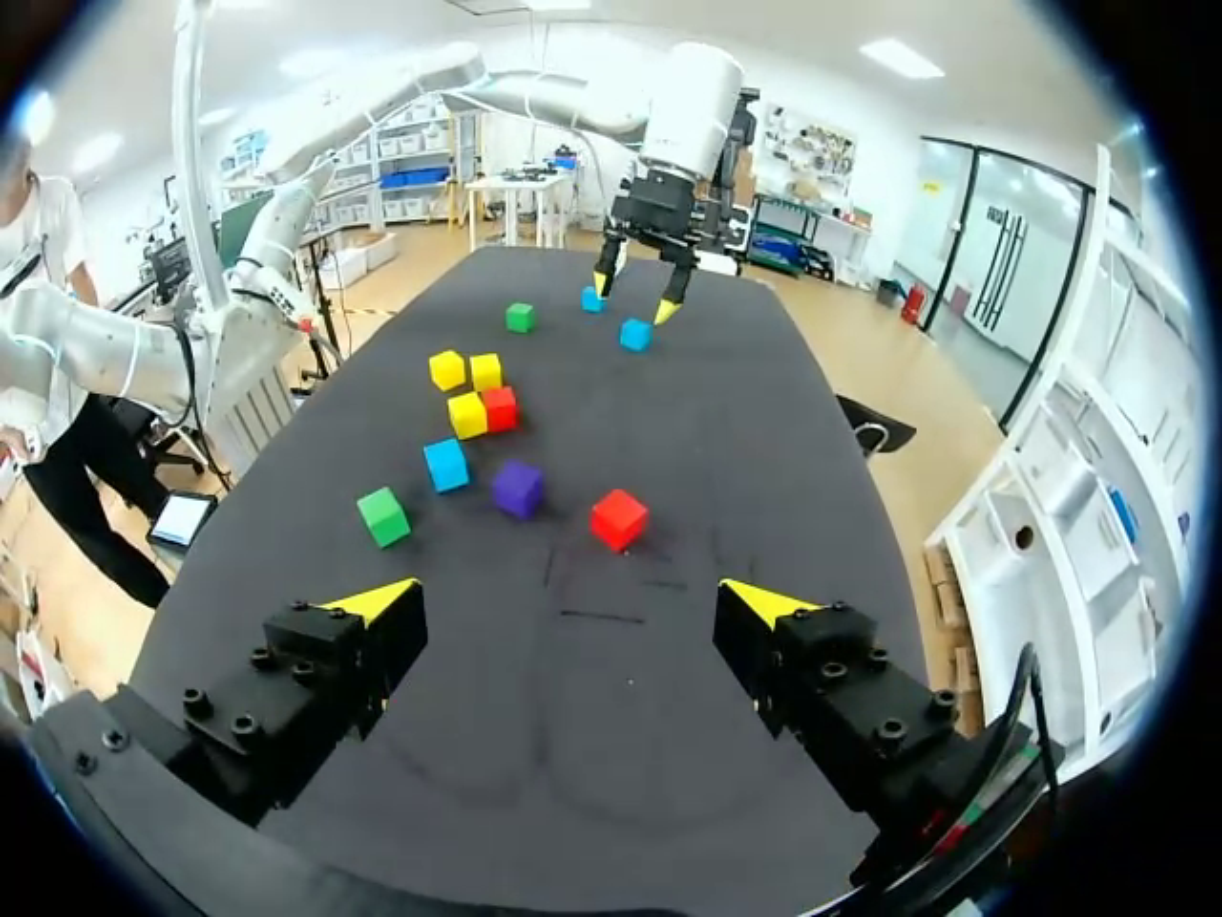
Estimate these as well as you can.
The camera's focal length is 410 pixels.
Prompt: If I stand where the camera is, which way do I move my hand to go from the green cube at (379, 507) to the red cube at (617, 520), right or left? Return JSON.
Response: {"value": "right"}

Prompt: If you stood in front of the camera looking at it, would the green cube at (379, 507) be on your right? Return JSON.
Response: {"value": "yes"}

